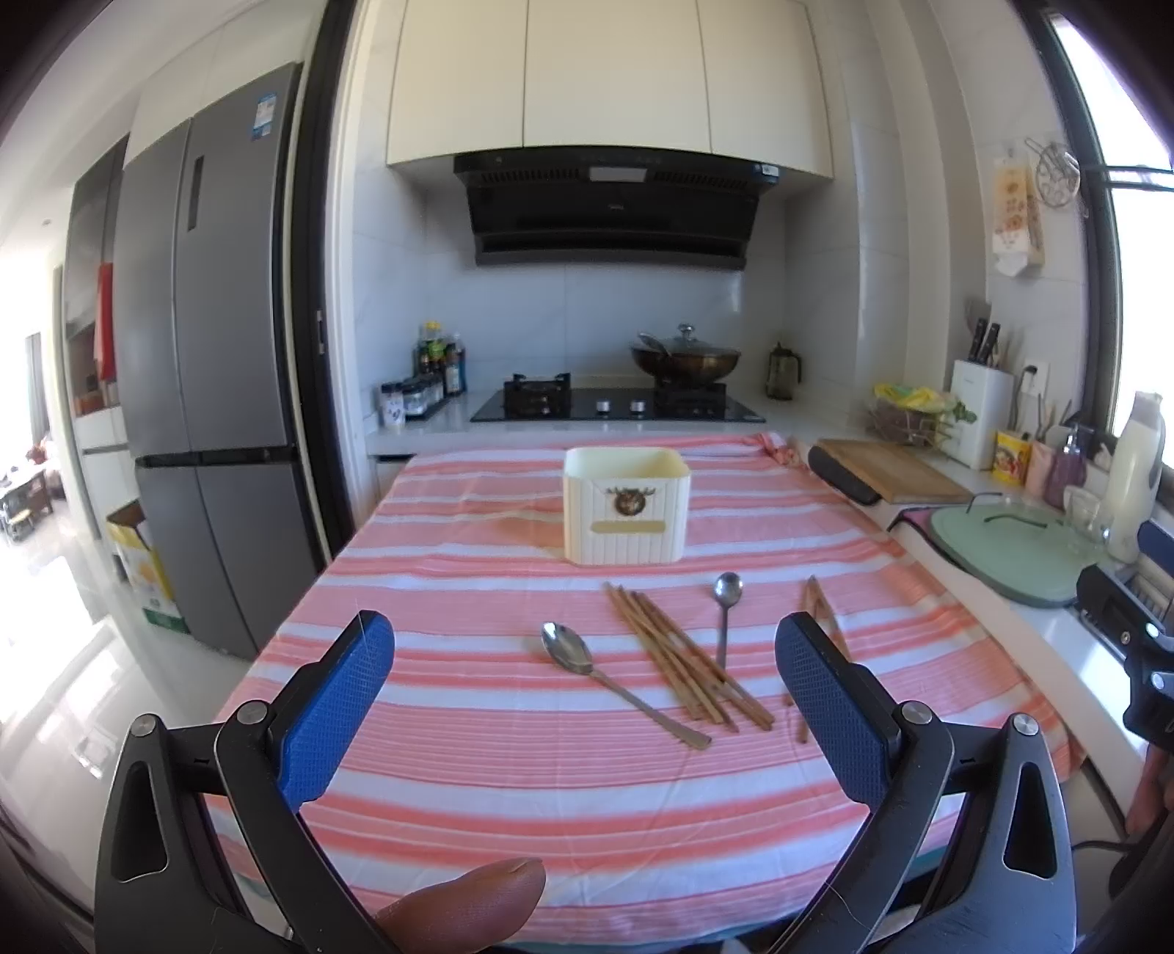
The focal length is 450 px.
**Question:** How far is the large spoon at (564, 643) located from the fridge at (226, 263) (millimeters)?
**Answer:** 1161 millimetres.

**Question:** which one is more distant the cream utensil holder at (625, 498) or the wok at (682, 359)
**Answer:** The wok.

**Question:** Width across the cream utensil holder at (625, 498), please. Measure in millimeters.
**Answer:** 155 millimetres.

**Question:** From this vantage point, how far off is the small spoon at (727, 588) (millimeters)?
**Answer:** 506 millimetres.

**Question:** I need to know which of the fridge at (226, 263) and the large spoon at (564, 643) is farther from the camera.
**Answer:** The fridge.

